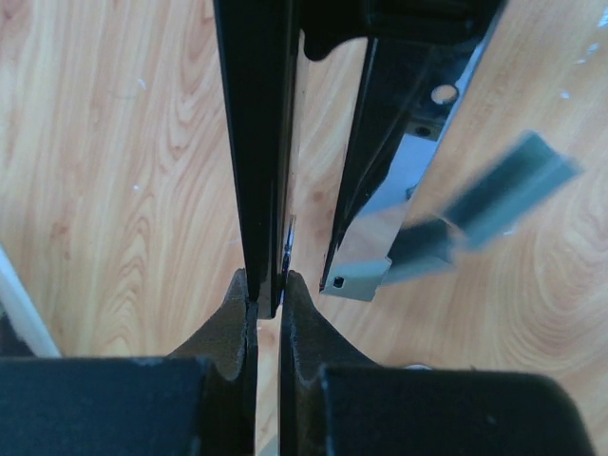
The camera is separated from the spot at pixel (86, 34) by 24.9 cm.
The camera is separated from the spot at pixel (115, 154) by 26.0 cm.
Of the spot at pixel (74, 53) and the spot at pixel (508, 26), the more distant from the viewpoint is the spot at pixel (74, 53).
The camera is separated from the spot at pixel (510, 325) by 17.9 cm.
